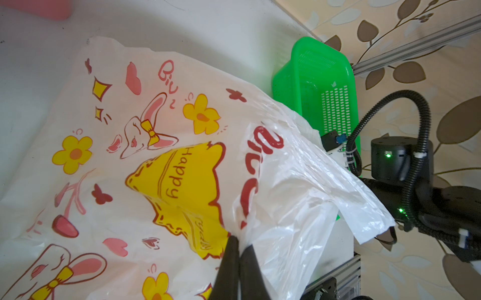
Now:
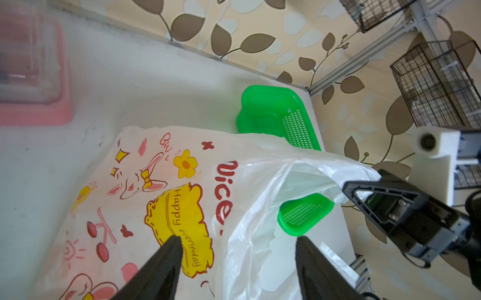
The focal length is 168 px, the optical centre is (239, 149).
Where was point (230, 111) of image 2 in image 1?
[267, 67]
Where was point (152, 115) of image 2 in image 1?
[176, 43]
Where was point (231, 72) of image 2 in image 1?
[278, 17]
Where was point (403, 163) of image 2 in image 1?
[441, 177]
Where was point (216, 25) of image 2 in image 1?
out of view
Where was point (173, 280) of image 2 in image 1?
on the gripper
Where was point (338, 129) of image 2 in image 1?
[374, 122]
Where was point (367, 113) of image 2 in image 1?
[417, 111]
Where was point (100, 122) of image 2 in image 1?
[108, 31]
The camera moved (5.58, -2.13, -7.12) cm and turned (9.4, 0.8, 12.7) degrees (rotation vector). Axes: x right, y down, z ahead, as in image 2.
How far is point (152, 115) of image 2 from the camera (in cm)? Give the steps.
In image 1: (176, 43)
Lens distortion: small, but non-square pixels can throw off triangulation
Depth by eye ≈ 37.6 cm
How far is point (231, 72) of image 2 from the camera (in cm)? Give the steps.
In image 1: (278, 17)
Lens distortion: small, but non-square pixels can throw off triangulation
Depth by eye ≈ 56.1 cm
